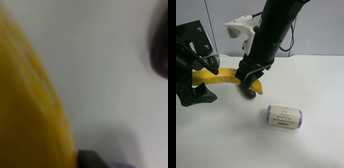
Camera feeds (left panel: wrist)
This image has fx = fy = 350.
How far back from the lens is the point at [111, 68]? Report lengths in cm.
31

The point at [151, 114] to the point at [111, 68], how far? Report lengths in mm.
52

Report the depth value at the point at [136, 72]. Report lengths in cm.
31

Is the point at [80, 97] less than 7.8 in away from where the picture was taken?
nope

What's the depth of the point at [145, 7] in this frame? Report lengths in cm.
30

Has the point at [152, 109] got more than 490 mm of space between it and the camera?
nope

